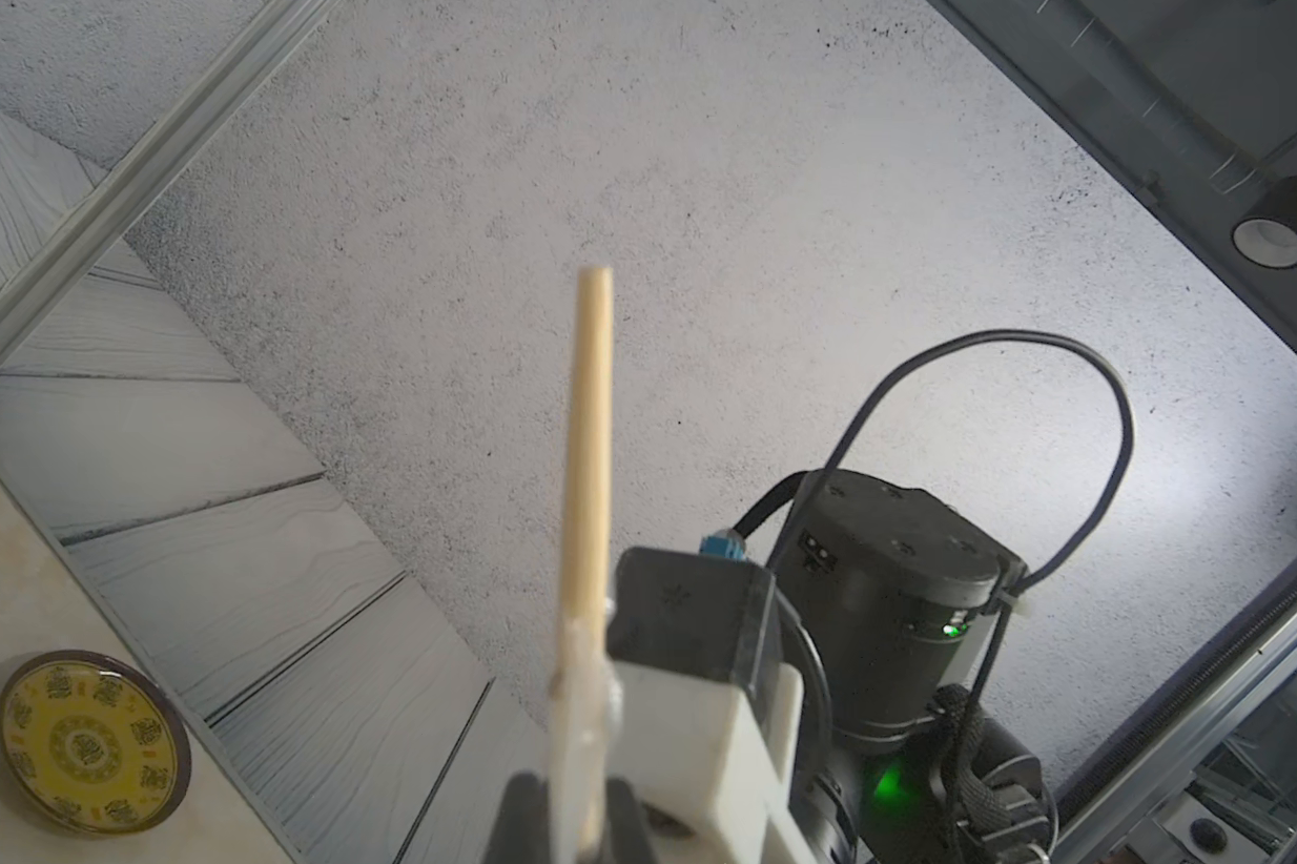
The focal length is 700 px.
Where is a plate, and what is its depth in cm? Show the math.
Position in the image: (98, 757)
Endpoints: (37, 657), (150, 826)
Size in pixels = √((150 - 37)² + (826 - 657)²) = 203 px
Physical size ≈ 14.0 cm
Distance = focal length × physical size / size in pixels = 700 × 14.0 / 203 = 48.3 cm
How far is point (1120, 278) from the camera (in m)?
0.636
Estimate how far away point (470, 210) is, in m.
0.722
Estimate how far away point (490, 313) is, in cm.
71.4
